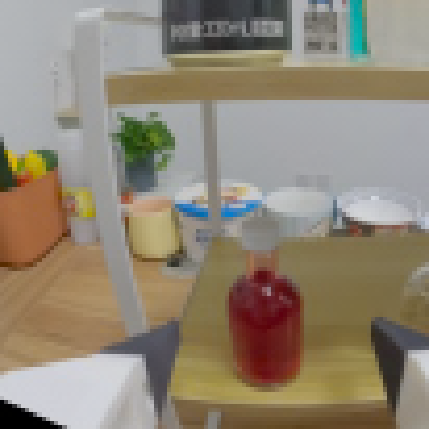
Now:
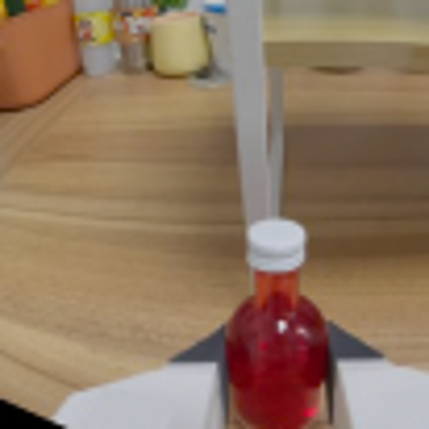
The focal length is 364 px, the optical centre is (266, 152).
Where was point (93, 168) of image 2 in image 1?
[79, 354]
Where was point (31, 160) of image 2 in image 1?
[27, 331]
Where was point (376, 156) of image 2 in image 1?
hidden
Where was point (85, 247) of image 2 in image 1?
hidden
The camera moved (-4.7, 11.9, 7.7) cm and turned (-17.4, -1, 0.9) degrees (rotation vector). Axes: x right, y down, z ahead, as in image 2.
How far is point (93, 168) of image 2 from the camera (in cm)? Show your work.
In image 1: (79, 354)
Lens distortion: too large to triangulate
Depth ≈ 34.1 cm
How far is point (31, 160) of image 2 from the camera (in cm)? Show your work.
In image 1: (27, 331)
Lens distortion: too large to triangulate
Depth ≈ 36.1 cm
